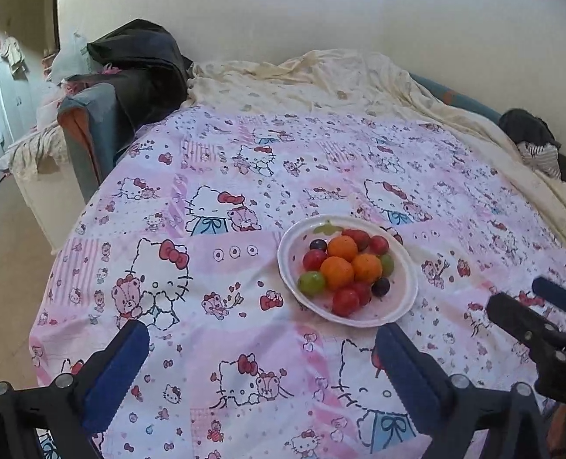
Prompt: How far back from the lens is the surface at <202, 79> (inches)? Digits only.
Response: 44.4

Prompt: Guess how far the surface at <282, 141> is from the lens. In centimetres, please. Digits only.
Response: 63.5

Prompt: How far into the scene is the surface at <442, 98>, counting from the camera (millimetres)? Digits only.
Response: 1057

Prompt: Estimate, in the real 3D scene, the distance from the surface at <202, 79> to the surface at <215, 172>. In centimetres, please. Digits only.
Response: 93.3

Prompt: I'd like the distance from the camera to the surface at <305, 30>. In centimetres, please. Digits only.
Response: 128.2

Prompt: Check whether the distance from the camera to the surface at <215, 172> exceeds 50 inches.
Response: No

